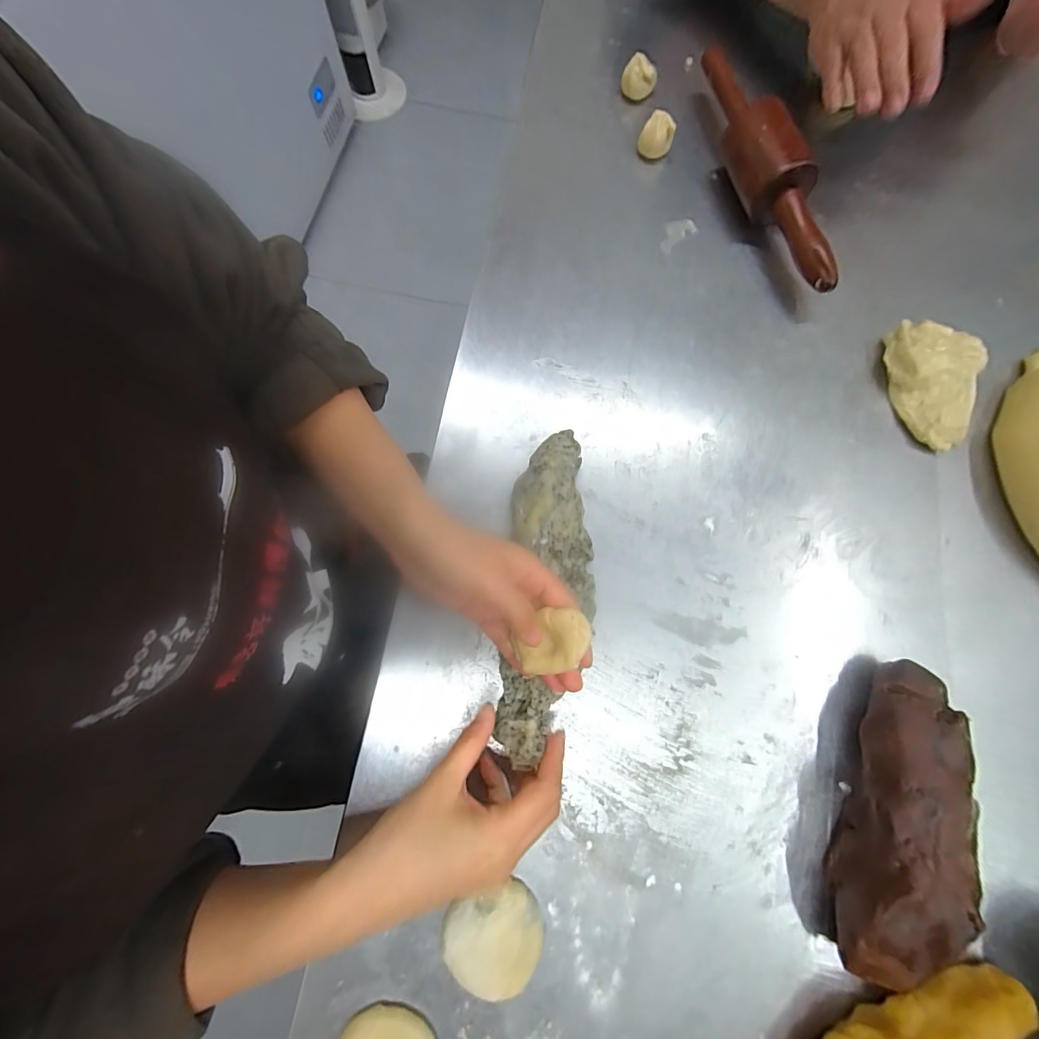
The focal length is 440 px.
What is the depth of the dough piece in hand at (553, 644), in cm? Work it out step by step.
Edge pixels: (514, 643), (591, 642)
Actual size ~ 5.0 cm
Size in the image = sqrt((591 - 514)**2 + (643 - 642)**2) = 77 px
Distance = focal length * actual size / size in the image = 440 * 5.0 / 77 = 28.6 cm
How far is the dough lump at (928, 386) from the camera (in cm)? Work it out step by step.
Edge pixels: (934, 322), (935, 453)
Actual size ~ 11.5 cm
Size in the image = sqrt((935 - 934)**2 + (453 - 322)**2) = 131 px
Distance = focal length * actual size / size in the image = 440 * 11.5 / 131 = 38.6 cm
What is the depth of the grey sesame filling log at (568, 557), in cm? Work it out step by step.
Edge pixels: (564, 429), (536, 767)
Actual size ~ 25.6 cm
Size in the image = sqrt((564 - 536)**2 + (767 - 429)**2) = 339 px
Distance = focal length * actual size / size in the image = 440 * 25.6 / 339 = 33.2 cm
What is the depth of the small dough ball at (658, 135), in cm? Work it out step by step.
Edge pixels: (668, 112), (645, 161)
Actual size ~ 5.6 cm
Size in the image = sqrt((668 - 645)**2 + (161 - 112)**2) = 54 px
Distance = focal length * actual size / size in the image = 440 * 5.6 / 54 = 45.6 cm
